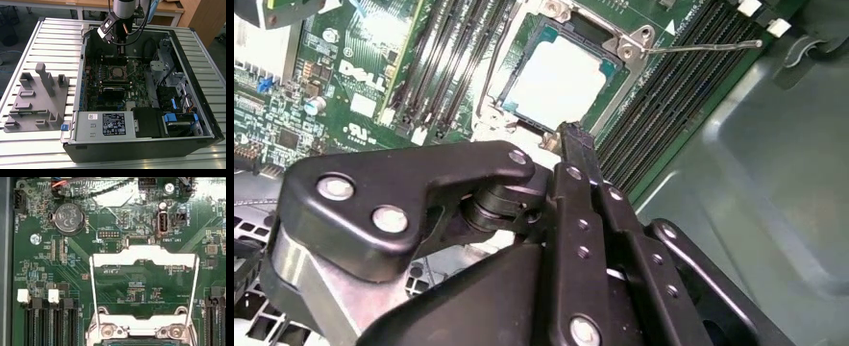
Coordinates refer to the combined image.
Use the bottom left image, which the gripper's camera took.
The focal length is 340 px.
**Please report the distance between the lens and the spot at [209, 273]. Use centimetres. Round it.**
~23 centimetres

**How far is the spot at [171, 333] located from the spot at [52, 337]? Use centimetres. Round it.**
~8 centimetres

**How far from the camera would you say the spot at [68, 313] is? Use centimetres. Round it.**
~23 centimetres

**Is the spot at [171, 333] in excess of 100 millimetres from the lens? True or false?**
True

